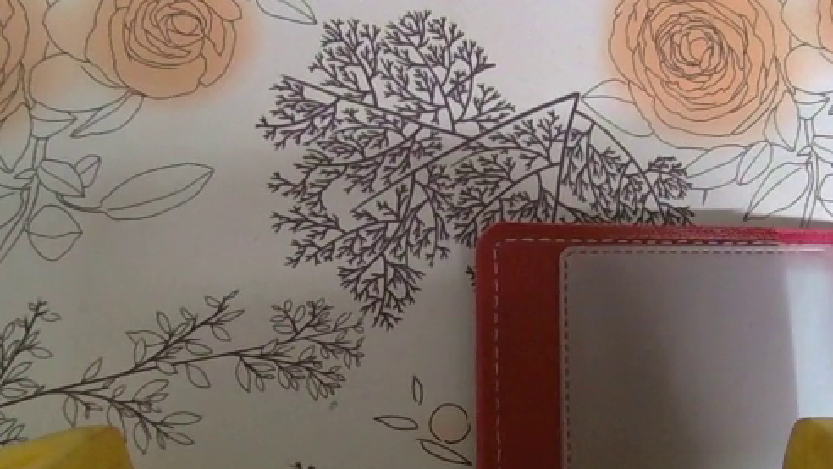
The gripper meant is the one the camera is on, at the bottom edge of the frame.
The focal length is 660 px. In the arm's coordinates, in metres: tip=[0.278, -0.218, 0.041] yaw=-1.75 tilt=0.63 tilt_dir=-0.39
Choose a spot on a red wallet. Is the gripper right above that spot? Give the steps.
Red wallet: pixel (524, 383)
Spot straight below the gripper: (433, 422)
Error right in the picture ≈ 0.017 m
Error up in the picture ≈ 0.007 m
Picture right, in the arm's axes = (cos(yaw), sin(yaw)) = (cos(-1.75), sin(-1.75)) = (-0.178, -0.984)
Picture up, in the arm's axes = (-sin(yaw), cos(yaw)) = (0.984, -0.178)
Move = error right × picture right + error up × picture up = 0.017 × (-0.178, -0.984) + 0.007 × (0.984, -0.178) = (0.004, -0.018) m
Target = tip + move = (0.278, -0.218) + (0.004, -0.018) = (0.282, -0.236) m
Distance to move = √(0.004² + (-0.018)²) = 0.018 m
Lined up (within 0.02 m)? 0.018 < 0.02, so yes
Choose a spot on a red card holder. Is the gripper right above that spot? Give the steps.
Red card holder: pixel (518, 256)
Spot straight below the gripper: (433, 422)
Error right in the picture ≈ 0.016 m
Error up in the picture ≈ 0.029 m
Picture right, in the arm's axes = (cos(yaw), sin(yaw)) = (cos(-1.75), sin(-1.75)) = (-0.178, -0.984)
Picture up, in the arm's axes = (-sin(yaw), cos(yaw)) = (0.984, -0.178)
Move = error right × picture right + error up × picture up = 0.016 × (-0.178, -0.984) + 0.029 × (0.984, -0.178) = (0.026, -0.021) m
Target = tip + move = (0.278, -0.218) + (0.026, -0.021) = (0.304, -0.239) m
Distance to move = √(0.026² + (-0.021)²) = 0.033 m
Lined up (within 0.02 m)? 0.033 ≥ 0.02, so no
